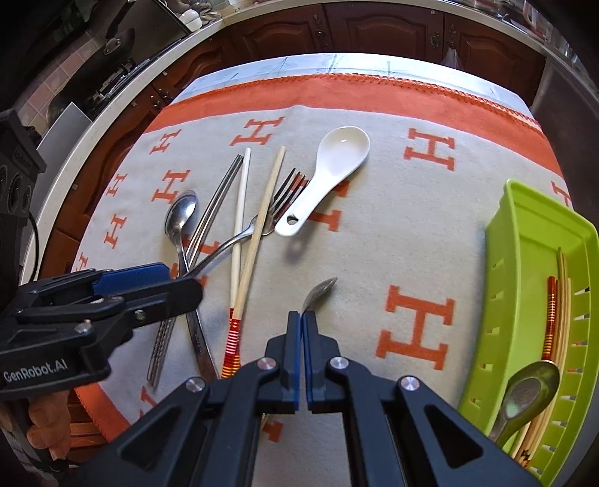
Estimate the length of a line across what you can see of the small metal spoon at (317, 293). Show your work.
Physical span ≈ 2.8 cm
Edge pixels: (302, 307), (335, 277)
Span in the image = √((335 − 302)² + (307 − 277)²) = 45 px
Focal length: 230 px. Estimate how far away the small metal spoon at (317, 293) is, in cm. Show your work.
Depth = focal length × physical span / span in the image = 230 × 2.8 / 45 = 14.3 cm
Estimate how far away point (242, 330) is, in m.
0.15
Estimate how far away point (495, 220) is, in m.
0.11
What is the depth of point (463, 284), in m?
0.12
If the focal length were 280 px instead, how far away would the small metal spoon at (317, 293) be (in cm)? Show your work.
Depth = focal length × physical span / span in the image = 280 × 2.8 / 45 = 17.4 cm
